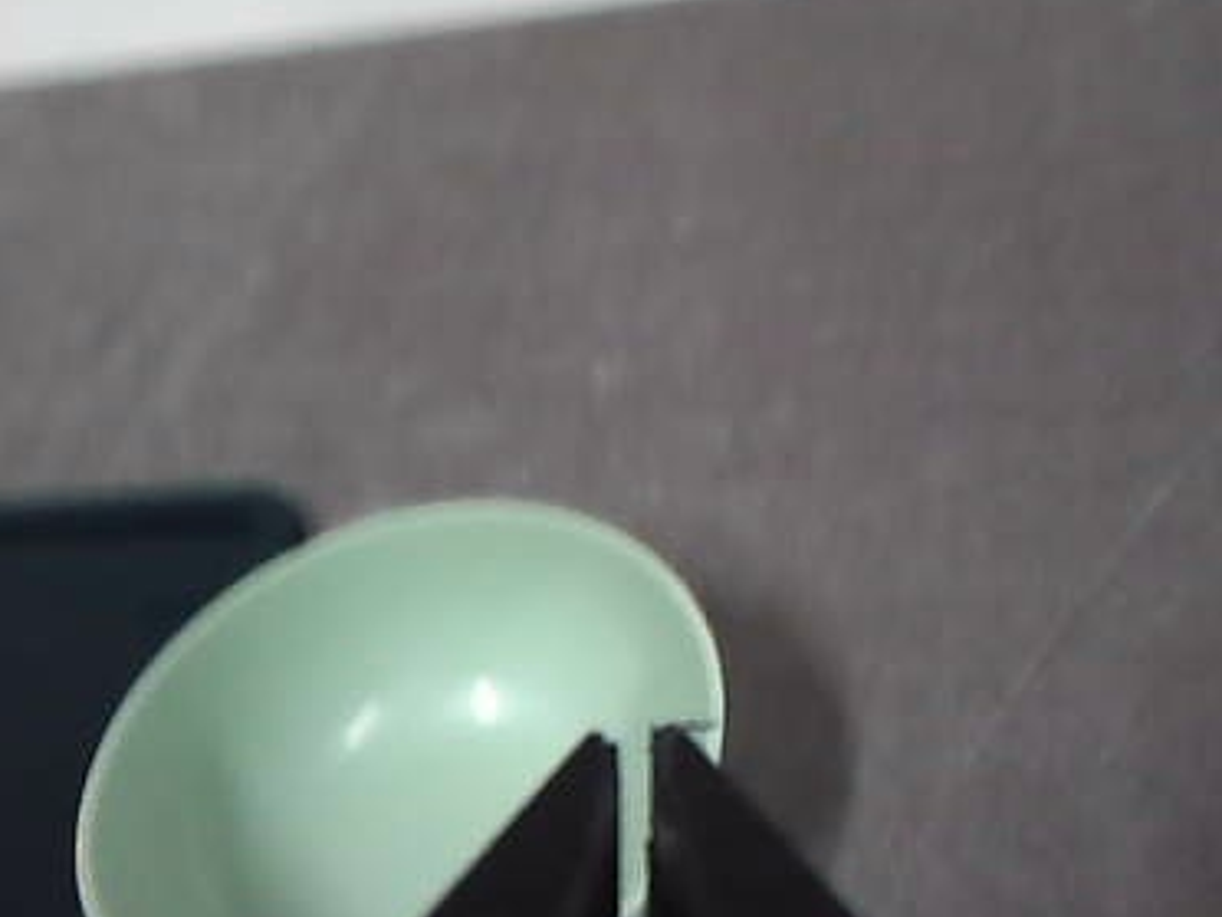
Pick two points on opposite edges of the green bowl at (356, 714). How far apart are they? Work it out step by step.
Real size ≈ 13.5 cm
Opposite edges: (78, 845), (721, 684)
Size in the image = √((721 - 78)² + (845 - 684)²) = 663 px
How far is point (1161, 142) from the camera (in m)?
0.517
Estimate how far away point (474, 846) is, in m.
0.354
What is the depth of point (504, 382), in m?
0.486
